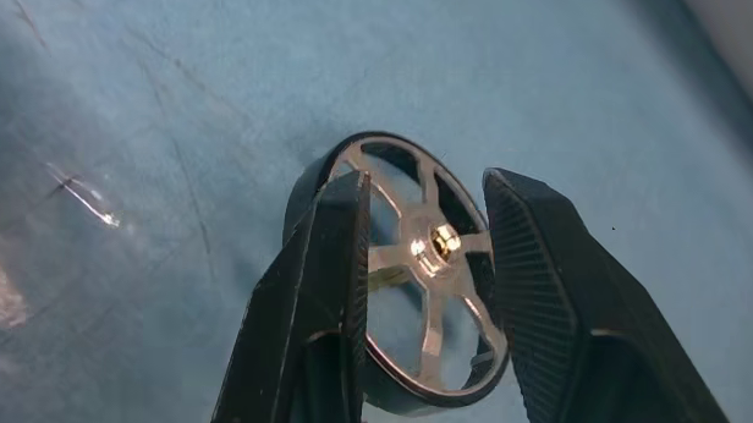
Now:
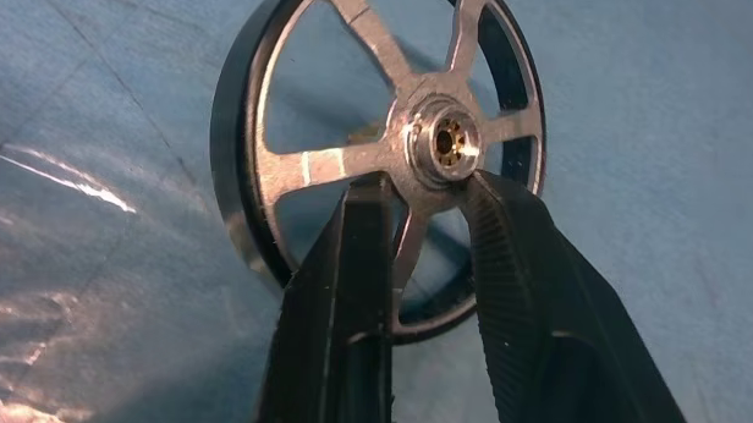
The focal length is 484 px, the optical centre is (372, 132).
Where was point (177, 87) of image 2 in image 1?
[218, 166]
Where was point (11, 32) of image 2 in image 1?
[105, 83]
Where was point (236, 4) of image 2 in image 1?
[282, 107]
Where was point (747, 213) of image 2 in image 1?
hidden
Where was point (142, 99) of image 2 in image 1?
[189, 169]
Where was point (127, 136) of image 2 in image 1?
[169, 197]
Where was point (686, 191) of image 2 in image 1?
hidden
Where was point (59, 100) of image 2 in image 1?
[125, 152]
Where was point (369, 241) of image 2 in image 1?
on the gripper
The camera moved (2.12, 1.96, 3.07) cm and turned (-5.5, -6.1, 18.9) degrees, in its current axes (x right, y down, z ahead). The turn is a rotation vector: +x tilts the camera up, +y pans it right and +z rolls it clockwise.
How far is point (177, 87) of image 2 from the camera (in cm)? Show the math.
Match in image 1: (218, 166)
Lens distortion: small
Corrected for the turn = (218, 166) rotated by (5.5, 6.1, -18.9) degrees = (284, 158)
Disparity in x = 284 − 177 = 107 px
Pixels from centre = 284 − 372 = -88 px
Depth = (focal length × move right − pixels from centre × move ahead) / disparity = (484 × 2.12 − (-88) × 3.07) / 107 = (1026.08 − (-270.16)) / 107 = 1296.24 / 107 = 12.1 cm
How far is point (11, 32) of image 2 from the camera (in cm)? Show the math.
Match in image 1: (105, 83)
Lens distortion: small
Corrected for the turn = (105, 83) rotated by (5.5, 6.1, -18.9) degrees = (158, 118)
Disparity in x = 158 − 11 = 147 px
Pixels from centre = 158 − 372 = -214 px
Depth = (focal length × move right − pixels from centre × move ahead) / disparity = (484 × 2.12 − (-214) × 3.07) / 147 = (1026.08 − (-656.98)) / 147 = 1683.06 / 147 = 11.4 cm
